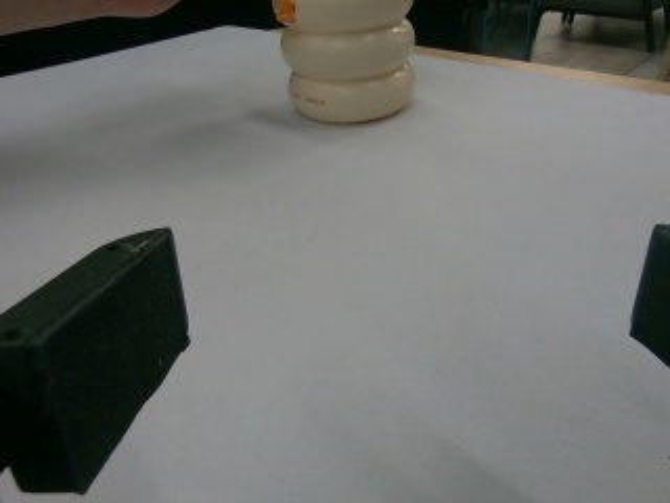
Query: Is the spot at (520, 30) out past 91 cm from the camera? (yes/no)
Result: yes
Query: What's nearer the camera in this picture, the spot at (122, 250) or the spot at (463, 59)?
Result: the spot at (122, 250)
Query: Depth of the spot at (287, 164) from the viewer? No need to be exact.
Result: 31 cm
